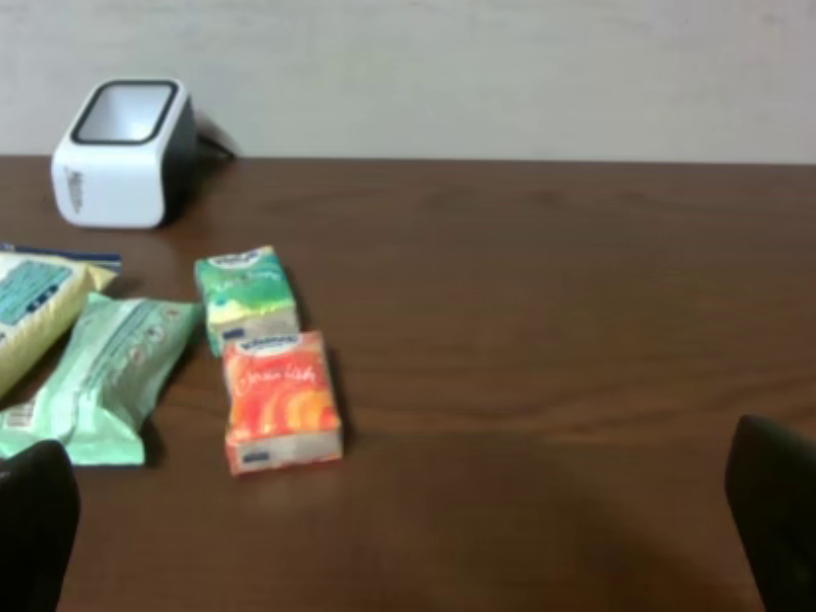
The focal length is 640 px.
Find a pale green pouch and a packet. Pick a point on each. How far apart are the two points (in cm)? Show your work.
Pale green pouch: pixel (89, 407), depth ≈ 29.1 cm
Packet: pixel (283, 433), depth ≈ 28.7 cm
Difference in the image plane ≈ 9.0 cm
Depth difference = 29.1 - 28.7 = 0.4 cm
Distance = sqrt(difference in the image plane^2 + depth difference^2) = sqrt(9.0^2 + 0.4^2) = 9.0 cm
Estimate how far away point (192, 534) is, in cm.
27.3
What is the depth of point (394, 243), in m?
0.480
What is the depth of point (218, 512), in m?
0.282
